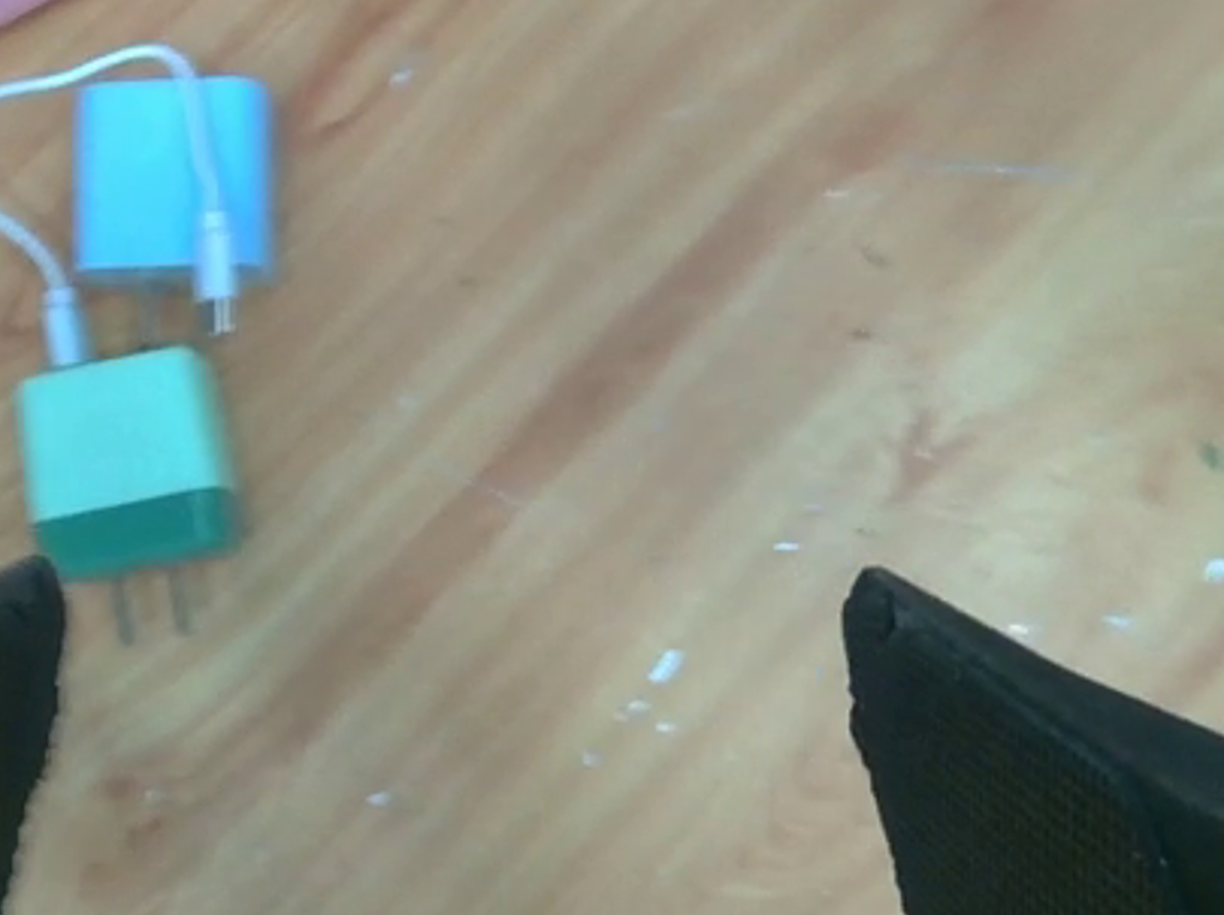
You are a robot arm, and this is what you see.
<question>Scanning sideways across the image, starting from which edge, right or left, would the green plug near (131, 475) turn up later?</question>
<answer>Right.</answer>
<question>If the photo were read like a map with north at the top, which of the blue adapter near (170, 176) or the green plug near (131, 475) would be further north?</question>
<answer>The blue adapter.</answer>
